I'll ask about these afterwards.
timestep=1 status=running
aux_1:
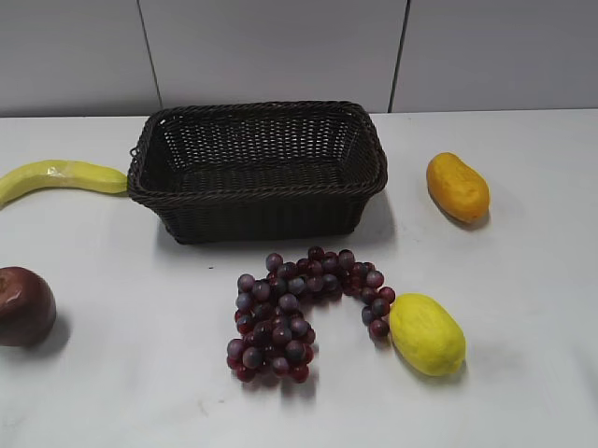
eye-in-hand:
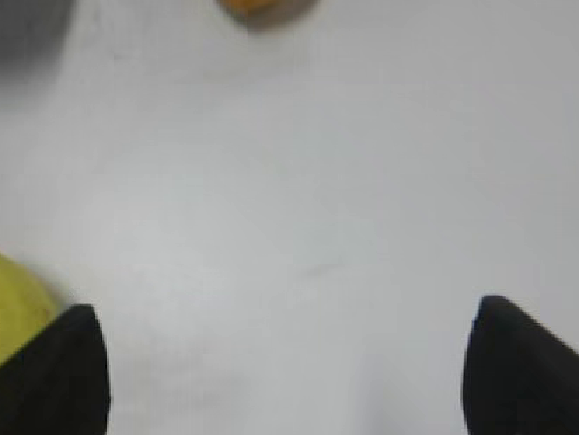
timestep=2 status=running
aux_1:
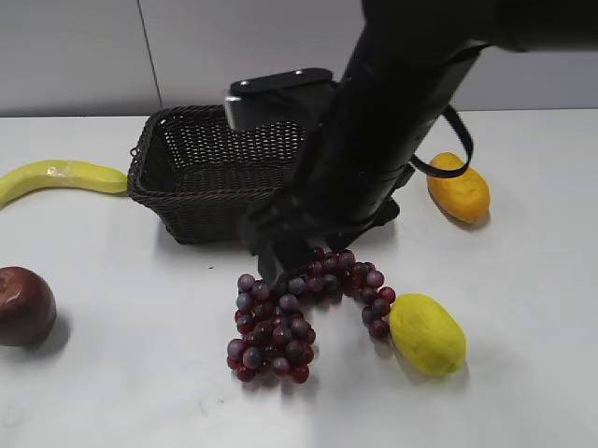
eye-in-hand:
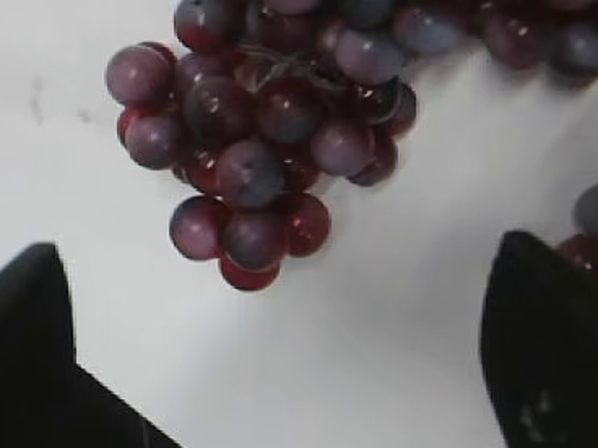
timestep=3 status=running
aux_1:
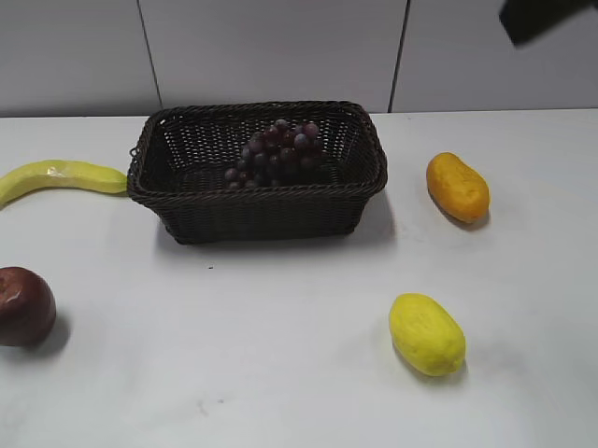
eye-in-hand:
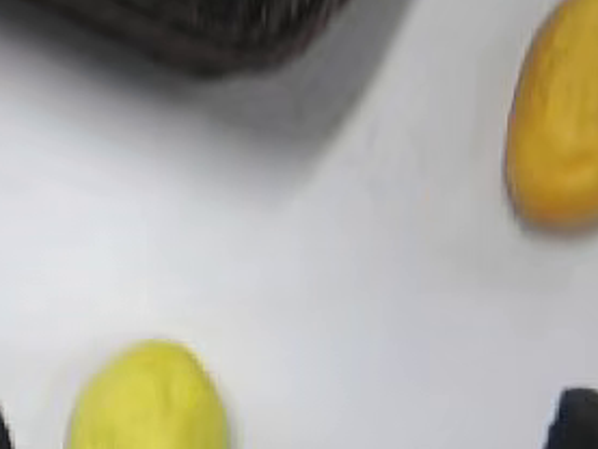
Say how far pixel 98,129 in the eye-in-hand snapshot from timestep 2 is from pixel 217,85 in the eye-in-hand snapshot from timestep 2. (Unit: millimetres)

about 74 millimeters

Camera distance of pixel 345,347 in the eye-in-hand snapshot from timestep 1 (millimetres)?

about 287 millimeters

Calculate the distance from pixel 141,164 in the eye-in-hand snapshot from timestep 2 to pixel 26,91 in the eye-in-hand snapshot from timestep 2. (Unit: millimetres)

about 65 millimeters

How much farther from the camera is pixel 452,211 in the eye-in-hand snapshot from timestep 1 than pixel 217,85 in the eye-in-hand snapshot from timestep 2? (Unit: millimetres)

90 millimeters

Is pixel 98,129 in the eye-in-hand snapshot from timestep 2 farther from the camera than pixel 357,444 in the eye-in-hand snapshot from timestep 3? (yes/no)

no

